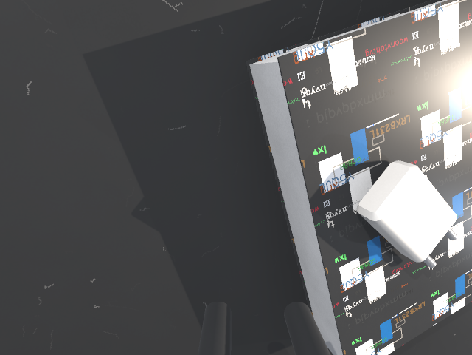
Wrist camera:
Q1. in gripper frame, up/down to the book?
A1. up by 0.063 m

Q2. Hey, is the plug within 0.2 m of your fingertips right now? Reply YES or NO.
A2. YES

Q3. L/R offset to the book from the tips?
A3. right by 0.044 m

